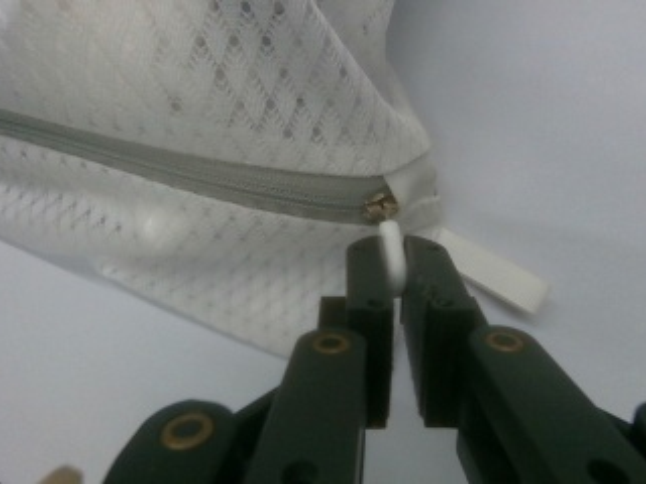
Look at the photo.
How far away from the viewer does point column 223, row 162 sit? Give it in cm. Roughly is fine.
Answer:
14 cm
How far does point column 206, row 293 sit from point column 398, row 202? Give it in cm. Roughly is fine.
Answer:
8 cm
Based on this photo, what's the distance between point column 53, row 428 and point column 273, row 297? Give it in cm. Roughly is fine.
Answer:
10 cm
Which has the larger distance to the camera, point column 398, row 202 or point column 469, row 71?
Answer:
Point column 469, row 71
